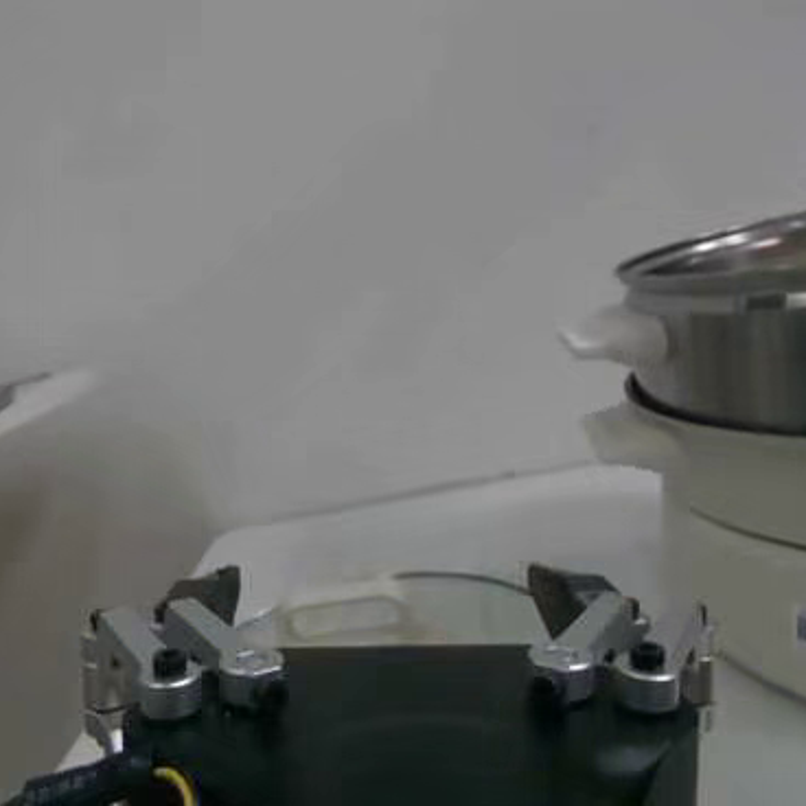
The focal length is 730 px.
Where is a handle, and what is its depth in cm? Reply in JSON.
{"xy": [620, 336], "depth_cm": 37.2}
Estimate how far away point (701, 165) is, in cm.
66.3
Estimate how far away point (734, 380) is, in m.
0.32
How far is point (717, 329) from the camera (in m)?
0.32
